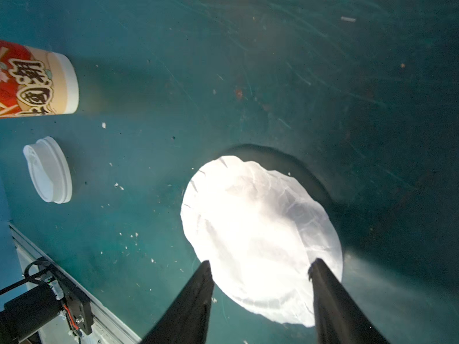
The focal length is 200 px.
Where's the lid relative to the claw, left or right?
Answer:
left
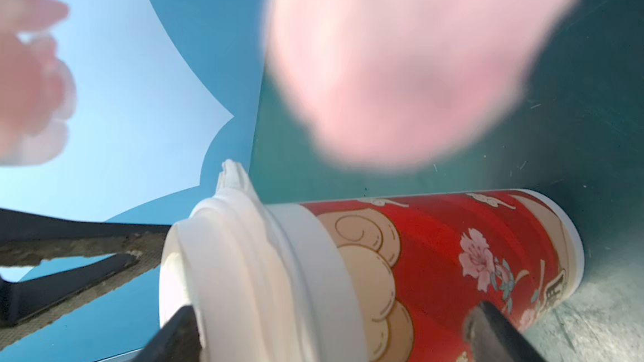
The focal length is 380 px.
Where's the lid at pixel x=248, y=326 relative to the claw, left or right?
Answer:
left
